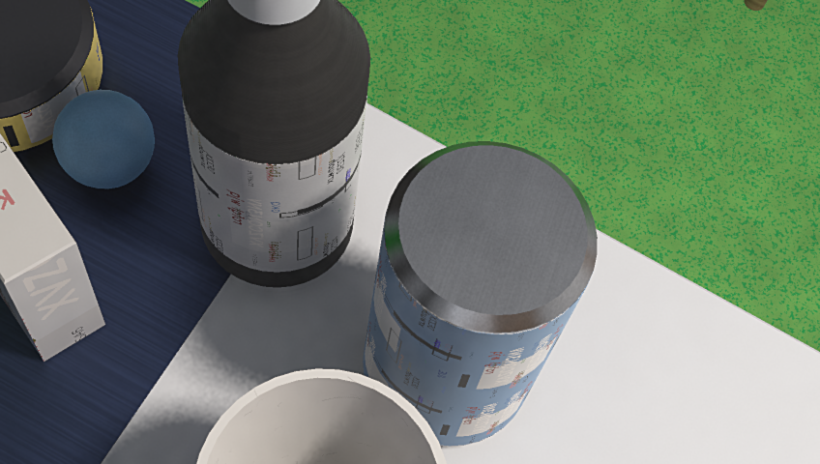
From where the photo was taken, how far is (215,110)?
0.371m

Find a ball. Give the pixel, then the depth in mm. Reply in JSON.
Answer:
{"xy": [103, 139], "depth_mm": 455}

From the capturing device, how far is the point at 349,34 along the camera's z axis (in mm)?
377

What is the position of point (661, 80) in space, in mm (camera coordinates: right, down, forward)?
(320, -193, 1498)

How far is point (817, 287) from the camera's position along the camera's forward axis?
138.2 cm

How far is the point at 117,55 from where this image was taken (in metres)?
0.517

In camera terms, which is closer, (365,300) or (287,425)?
(287,425)

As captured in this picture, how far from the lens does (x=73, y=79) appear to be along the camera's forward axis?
47.4 centimetres

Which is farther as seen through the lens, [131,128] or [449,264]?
[131,128]

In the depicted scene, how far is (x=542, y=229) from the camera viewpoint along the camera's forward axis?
359 millimetres

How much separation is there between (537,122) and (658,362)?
3.266ft

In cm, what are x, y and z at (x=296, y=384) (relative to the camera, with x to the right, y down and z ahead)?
(-3.6, 4.9, 37.5)

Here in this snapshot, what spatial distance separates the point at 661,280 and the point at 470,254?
165 mm

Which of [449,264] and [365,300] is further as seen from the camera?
[365,300]

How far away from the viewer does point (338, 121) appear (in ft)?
1.245

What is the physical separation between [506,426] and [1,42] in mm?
253

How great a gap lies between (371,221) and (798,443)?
19.3cm

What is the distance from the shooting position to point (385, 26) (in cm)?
149.6
